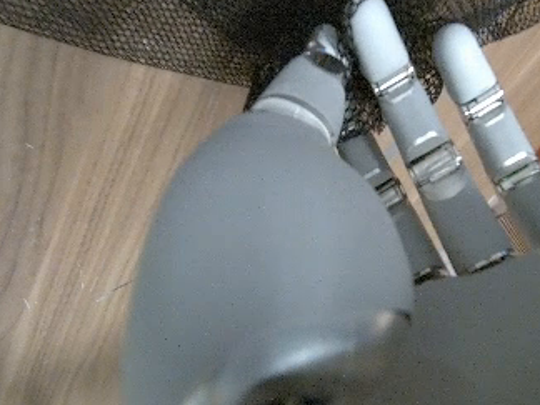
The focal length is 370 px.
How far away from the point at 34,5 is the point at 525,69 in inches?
16.53

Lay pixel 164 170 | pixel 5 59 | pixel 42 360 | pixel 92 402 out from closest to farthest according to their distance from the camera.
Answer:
pixel 5 59, pixel 164 170, pixel 42 360, pixel 92 402

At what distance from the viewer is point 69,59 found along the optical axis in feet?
0.775

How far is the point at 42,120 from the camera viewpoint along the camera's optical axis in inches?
10.14

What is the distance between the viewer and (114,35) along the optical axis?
22.4 cm

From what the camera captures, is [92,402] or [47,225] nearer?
[47,225]

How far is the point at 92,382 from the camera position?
0.478m

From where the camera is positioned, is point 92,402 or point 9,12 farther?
point 92,402

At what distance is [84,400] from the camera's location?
1.640 ft

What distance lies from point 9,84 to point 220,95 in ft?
0.374

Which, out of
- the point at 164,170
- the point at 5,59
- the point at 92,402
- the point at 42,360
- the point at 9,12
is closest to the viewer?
the point at 9,12

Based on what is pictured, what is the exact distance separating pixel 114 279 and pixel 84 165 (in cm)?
12.3

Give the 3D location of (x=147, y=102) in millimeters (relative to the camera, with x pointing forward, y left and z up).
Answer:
(266, 77, 61)

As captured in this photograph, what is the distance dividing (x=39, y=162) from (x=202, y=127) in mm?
101

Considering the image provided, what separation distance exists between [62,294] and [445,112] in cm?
38.7

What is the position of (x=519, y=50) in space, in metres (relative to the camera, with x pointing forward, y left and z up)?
(0.333, -0.256, 0.144)

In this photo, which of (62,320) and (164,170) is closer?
(164,170)

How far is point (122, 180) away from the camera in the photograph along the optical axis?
11.95 inches

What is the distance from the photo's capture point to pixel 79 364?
447 millimetres

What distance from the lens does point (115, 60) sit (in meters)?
0.243

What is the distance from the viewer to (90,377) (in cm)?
47.2

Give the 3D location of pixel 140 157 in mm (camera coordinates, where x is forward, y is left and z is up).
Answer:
(294, 89, 31)

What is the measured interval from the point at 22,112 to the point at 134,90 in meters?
0.059
